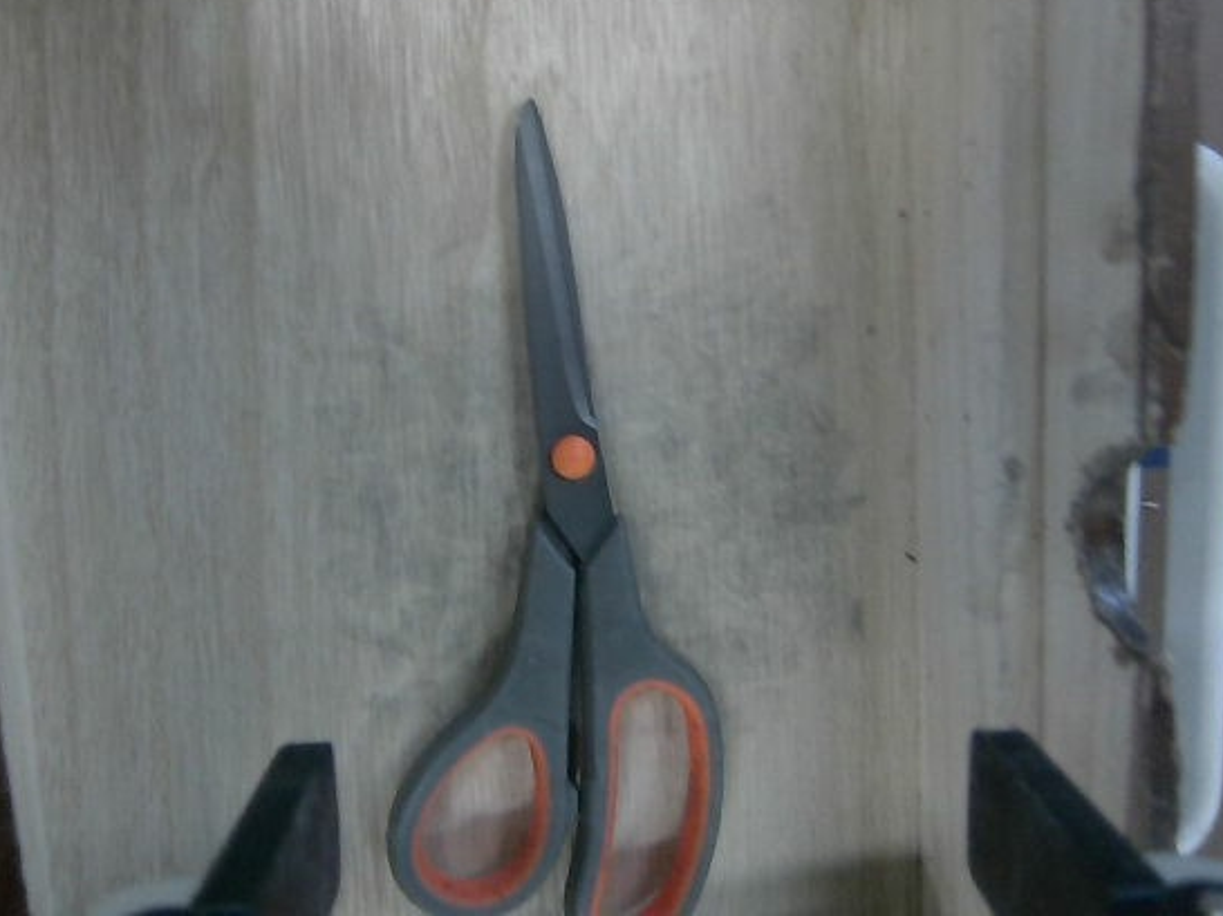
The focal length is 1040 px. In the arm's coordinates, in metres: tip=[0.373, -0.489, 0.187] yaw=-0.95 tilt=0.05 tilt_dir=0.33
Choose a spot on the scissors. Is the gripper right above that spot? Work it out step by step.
Scissors: at (587, 675)
Spot straight below the gripper: (619, 614)
Gap right in the picture ≈ -0.008 m
Gap up in the picture ≈ -0.014 m
Picture right, in the arm's axes = (cos(yaw), sin(yaw)) = (cos(-0.95), sin(-0.95)) = (0.582, -0.813)
Picture up, in the arm's axes = (-sin(yaw), cos(yaw)) = (0.813, 0.582)
Move = gap right · picture right + gap up · picture up = -0.008 · (0.582, -0.813) + (-0.014) · (0.813, 0.582) = (-0.016, -0.002) m
Goal = tip + move = (0.373, -0.489) + (-0.016, -0.002) = (0.357, -0.491) m
Distance to move = √((-0.016)² + (-0.002)²) = 0.016 m
Lined up (within 0.02 m)? 0.016 < 0.02, so yes
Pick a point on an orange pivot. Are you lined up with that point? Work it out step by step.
Orange pivot: at (572, 458)
Spot straight below the gripper: (619, 614)
Gap right in the picture ≈ -0.010 m
Gap up in the picture ≈ 0.036 m
Picture right, in the arm's axes = (cos(yaw), sin(yaw)) = (cos(-0.95), sin(-0.95)) = (0.582, -0.813)
Picture up, in the arm's axes = (-sin(yaw), cos(yaw)) = (0.813, 0.582)
Move = gap right · picture right + gap up · picture up = -0.010 · (0.582, -0.813) + 0.036 · (0.813, 0.582) = (0.023, 0.029) m
Goal = tip + move = (0.373, -0.489) + (0.023, 0.029) = (0.396, -0.460) m
Distance to move = √(0.023² + 0.029²) = 0.037 m
Lined up (within 0.02 m)? 0.037 ≥ 0.02, so no
